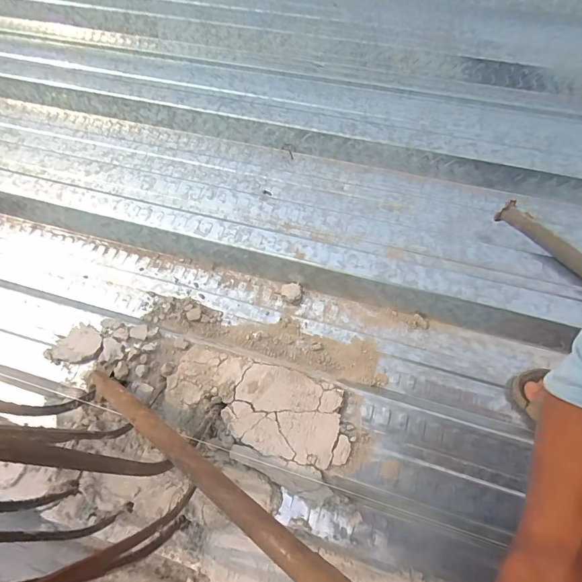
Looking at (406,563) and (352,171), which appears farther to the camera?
(352,171)

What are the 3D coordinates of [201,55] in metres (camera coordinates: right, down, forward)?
(-0.248, -0.652, 1.044)

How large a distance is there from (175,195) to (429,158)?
54.0 cm

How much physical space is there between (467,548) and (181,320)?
57.9 cm

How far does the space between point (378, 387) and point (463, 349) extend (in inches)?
6.71

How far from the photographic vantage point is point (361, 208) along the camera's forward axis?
0.803m

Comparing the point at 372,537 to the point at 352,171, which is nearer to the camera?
the point at 372,537

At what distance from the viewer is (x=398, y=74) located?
93.6cm

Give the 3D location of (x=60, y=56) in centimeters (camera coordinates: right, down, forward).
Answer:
(-60.9, -62.0, 99.8)

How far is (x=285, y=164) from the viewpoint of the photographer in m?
0.865

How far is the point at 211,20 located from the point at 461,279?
0.965 m

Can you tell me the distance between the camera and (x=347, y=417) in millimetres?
575

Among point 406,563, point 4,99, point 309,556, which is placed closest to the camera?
point 309,556

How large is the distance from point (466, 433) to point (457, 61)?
2.828ft

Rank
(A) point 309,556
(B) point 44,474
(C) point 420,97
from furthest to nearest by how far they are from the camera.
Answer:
(C) point 420,97 → (B) point 44,474 → (A) point 309,556

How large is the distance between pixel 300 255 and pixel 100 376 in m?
0.387

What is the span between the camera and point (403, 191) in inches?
32.03

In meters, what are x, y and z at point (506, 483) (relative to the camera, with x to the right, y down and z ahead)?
(0.303, 0.271, 0.531)

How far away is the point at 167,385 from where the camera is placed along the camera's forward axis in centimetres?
59.5

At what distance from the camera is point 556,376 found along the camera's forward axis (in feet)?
1.176

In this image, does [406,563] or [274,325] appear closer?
[406,563]

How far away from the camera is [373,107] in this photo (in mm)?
852

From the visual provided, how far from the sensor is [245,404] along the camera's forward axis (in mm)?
575
